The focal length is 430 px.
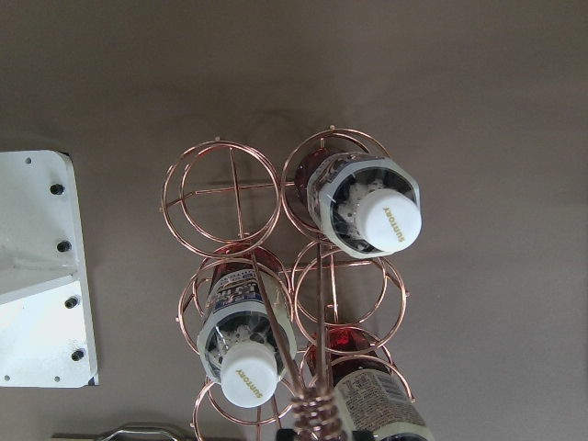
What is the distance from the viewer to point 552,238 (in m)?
0.422

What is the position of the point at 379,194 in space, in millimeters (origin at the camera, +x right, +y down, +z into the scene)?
(47, -16, 234)

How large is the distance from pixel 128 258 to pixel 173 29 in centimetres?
23.9

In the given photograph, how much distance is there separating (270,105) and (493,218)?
0.247 meters

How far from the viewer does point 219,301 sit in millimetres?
313

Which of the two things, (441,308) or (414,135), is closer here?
(414,135)

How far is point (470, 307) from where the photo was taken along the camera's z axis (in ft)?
1.445

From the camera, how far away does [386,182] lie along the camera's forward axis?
25.6 centimetres

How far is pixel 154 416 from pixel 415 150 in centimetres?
41.2

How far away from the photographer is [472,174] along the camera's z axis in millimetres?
417

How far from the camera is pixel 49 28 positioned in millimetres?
425

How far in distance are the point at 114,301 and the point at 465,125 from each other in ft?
1.342

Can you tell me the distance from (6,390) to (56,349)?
0.098 meters

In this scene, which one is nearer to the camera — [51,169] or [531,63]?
[531,63]

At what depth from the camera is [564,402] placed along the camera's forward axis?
45.0 centimetres

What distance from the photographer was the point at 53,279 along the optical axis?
17.09 inches

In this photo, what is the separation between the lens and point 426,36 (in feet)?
1.310

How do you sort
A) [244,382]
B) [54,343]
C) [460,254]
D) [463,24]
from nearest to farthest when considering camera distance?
[244,382], [463,24], [460,254], [54,343]

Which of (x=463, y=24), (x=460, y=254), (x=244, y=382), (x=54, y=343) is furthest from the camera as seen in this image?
(x=54, y=343)

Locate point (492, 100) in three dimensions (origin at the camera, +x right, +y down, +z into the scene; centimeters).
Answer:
(18.8, -11.6, 40.4)

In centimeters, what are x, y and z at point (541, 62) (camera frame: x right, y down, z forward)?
(23.0, -14.9, 39.6)

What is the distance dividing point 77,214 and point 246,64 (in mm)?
237

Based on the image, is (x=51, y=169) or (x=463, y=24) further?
(x=51, y=169)
